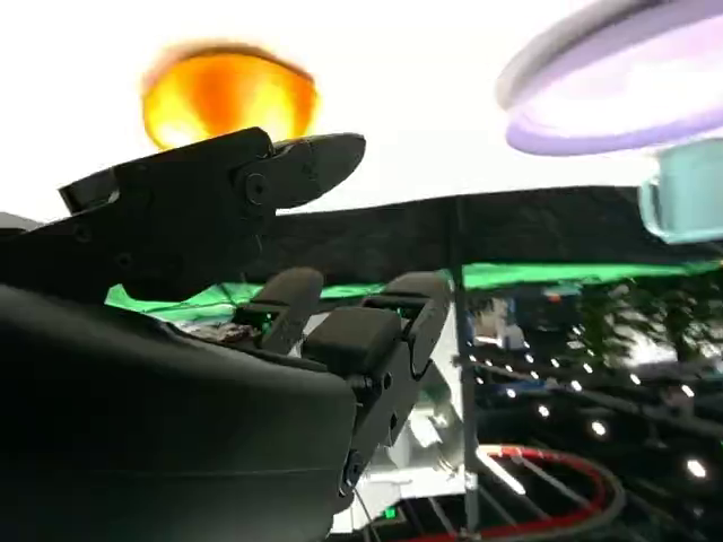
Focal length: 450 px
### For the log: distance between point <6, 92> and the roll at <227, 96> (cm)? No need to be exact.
12

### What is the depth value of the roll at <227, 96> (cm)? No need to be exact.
24

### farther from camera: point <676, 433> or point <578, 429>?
point <578, 429>

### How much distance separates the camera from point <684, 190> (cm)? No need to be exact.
45

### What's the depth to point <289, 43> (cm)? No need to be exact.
22

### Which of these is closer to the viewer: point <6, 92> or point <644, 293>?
point <6, 92>

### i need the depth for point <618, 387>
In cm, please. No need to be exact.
469

